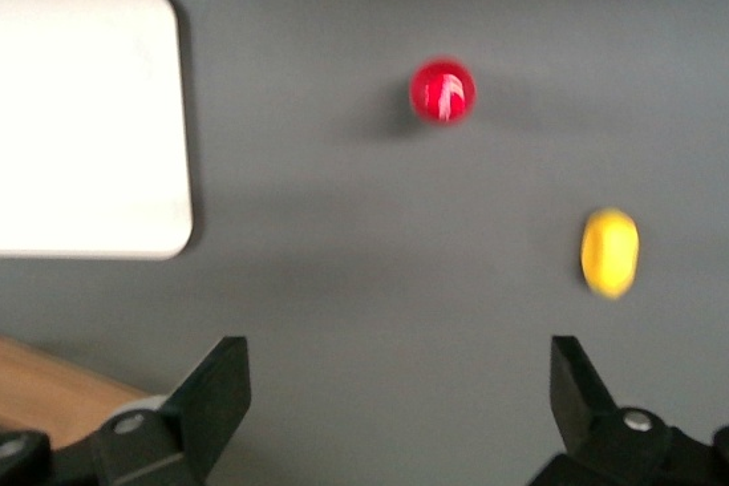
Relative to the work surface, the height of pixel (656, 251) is 0 millimetres.
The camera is 500 millimetres above the work surface.
